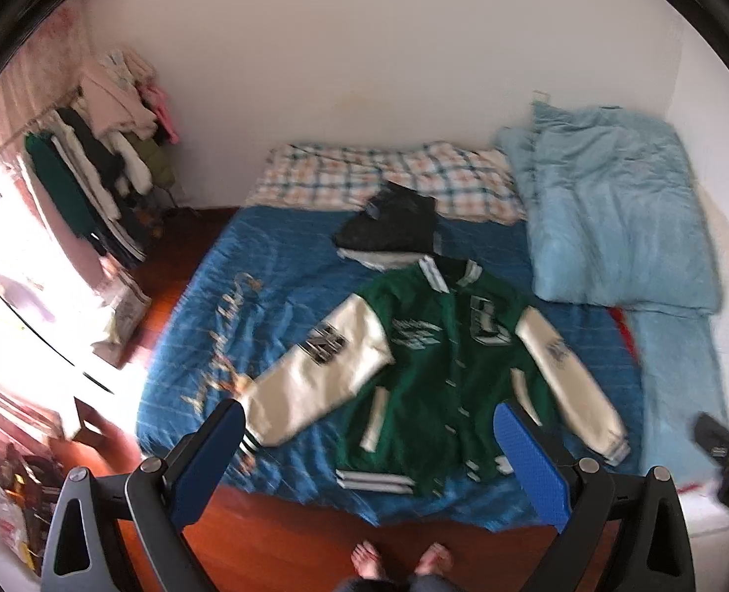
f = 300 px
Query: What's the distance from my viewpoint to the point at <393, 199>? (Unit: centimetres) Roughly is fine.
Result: 101 centimetres
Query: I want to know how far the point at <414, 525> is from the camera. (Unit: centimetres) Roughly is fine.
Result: 90 centimetres
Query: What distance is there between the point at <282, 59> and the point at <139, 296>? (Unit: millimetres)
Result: 1625 millimetres
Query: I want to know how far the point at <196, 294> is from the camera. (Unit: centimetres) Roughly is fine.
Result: 88 centimetres
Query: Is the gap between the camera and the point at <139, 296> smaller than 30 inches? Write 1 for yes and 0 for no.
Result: 0
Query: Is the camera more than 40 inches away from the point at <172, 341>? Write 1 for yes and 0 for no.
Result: 0
